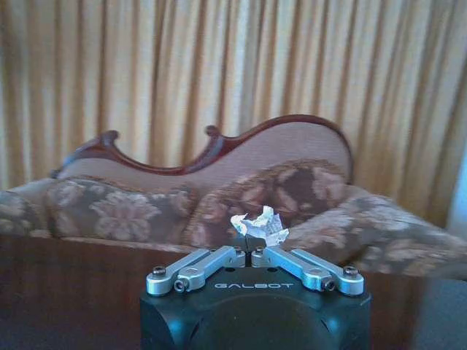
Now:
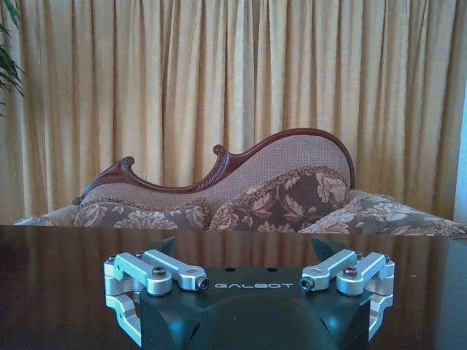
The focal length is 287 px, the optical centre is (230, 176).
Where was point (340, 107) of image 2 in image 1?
[345, 94]
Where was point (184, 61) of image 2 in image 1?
[182, 28]
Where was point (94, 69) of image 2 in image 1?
[80, 28]
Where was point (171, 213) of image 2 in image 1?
[155, 196]
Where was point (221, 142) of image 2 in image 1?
[215, 122]
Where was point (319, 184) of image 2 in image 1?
[316, 179]
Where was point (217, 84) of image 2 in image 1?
[215, 56]
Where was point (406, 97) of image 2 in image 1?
[416, 89]
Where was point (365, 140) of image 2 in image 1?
[367, 131]
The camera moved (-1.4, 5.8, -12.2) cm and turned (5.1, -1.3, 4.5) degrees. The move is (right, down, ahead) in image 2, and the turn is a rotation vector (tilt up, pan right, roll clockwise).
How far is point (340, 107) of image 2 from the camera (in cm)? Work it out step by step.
Same point in image 1: (345, 94)
Lens distortion: small
Without the rotation = (345, 94) rotated by (-5.1, 1.3, -4.5) degrees = (344, 112)
Disparity in y = 112 − 107 = 5 px, too small to triangulate
Depth ≈ 222.7 cm
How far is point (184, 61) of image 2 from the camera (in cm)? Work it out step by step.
Same point in image 1: (182, 28)
Lens distortion: small
Without the rotation = (182, 28) rotated by (-5.1, 1.3, -4.5) degrees = (180, 63)
Disparity in x = 180 − 184 = -4 px, too small to triangulate
Depth ≈ 220.6 cm
